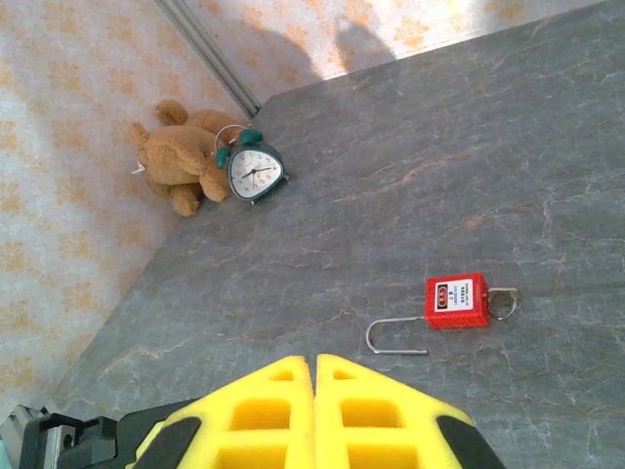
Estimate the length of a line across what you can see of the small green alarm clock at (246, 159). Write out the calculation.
Real size ~ 7.2 cm
Endpoints: (228, 173), (267, 144)
Size in the image = sqrt((267 - 228)**2 + (173 - 144)**2) = 49 px
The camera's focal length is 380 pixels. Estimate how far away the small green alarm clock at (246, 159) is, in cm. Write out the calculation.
Distance from the camera = focal length * real size / size in the image = 380 * 7.2 / 49 = 55.8 cm
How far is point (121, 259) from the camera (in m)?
0.712
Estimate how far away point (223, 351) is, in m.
0.434
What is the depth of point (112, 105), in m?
0.689
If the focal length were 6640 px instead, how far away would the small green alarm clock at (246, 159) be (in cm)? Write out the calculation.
Distance from the camera = focal length * real size / size in the image = 6640 * 7.2 / 49 = 975.7 cm
